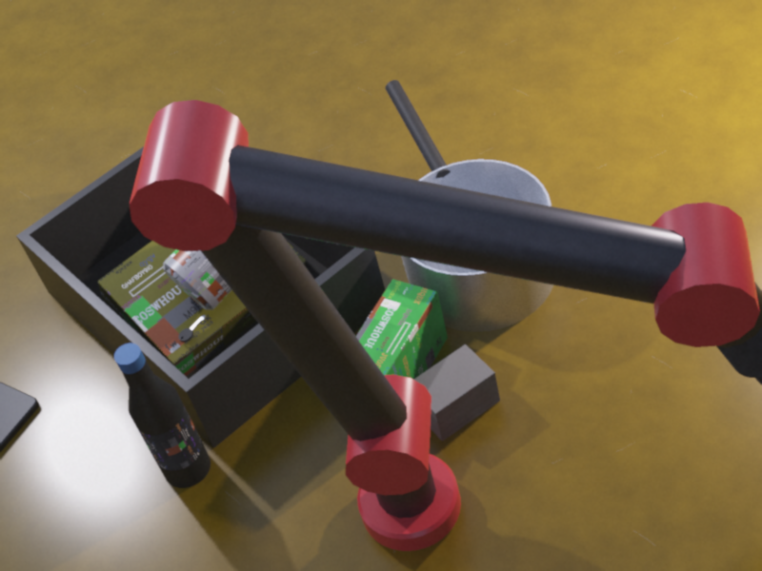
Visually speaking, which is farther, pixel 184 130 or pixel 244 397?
pixel 244 397

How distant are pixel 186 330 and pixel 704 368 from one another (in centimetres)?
64.4

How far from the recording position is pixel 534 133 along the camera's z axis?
1.895 m

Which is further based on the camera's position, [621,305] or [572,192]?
[572,192]

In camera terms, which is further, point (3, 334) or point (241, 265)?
point (3, 334)

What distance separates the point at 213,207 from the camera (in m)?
1.085

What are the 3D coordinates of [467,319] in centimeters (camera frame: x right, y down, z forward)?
(10.9, 4.3, 165.9)

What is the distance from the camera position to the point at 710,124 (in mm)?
1845

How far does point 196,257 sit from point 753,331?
712mm

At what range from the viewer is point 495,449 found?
1555 millimetres

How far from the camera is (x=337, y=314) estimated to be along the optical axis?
4.165ft

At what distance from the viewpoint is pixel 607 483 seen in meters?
1.498

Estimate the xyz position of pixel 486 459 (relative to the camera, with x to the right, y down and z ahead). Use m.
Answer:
(0.124, 0.206, 1.548)

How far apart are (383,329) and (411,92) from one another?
1.792 feet

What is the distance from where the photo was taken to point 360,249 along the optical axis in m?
1.640

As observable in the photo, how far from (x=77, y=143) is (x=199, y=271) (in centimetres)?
56.2

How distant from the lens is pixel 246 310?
1.698 metres
